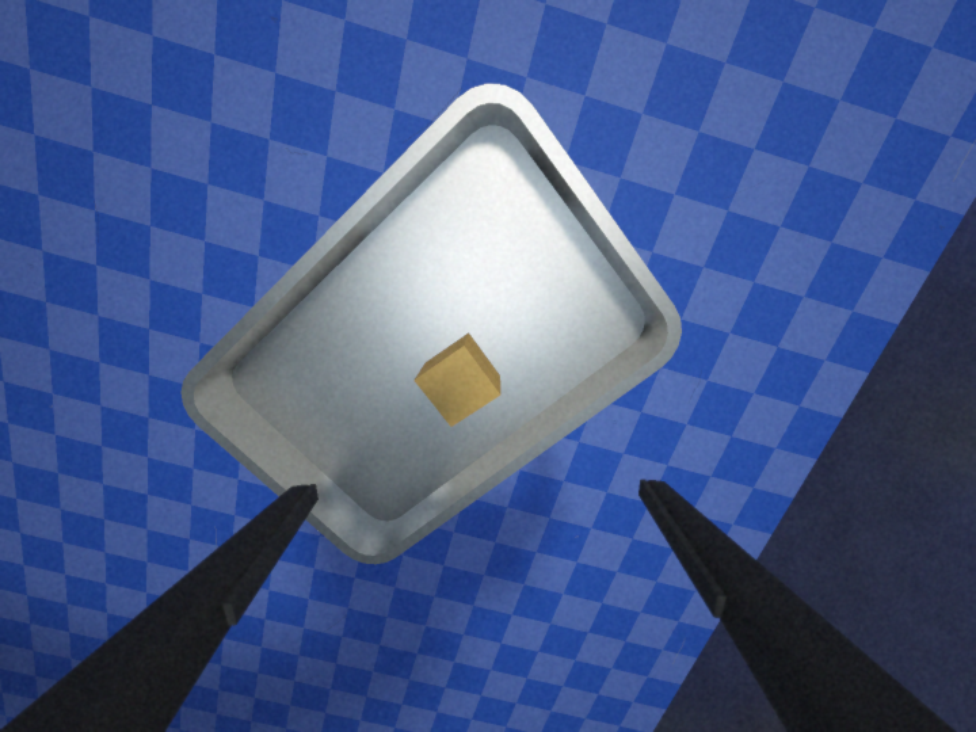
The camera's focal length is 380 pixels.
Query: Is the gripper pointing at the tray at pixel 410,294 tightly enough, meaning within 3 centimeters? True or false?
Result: false
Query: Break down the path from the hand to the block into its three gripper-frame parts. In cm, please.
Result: 1.0 centimeters to the left; 0.2 centimeters up; 8.7 centimeters forward
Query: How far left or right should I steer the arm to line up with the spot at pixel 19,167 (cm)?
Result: 24.1 centimeters to the left
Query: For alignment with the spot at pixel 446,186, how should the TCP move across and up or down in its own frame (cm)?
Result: 1.7 centimeters to the left; 9.5 centimeters up
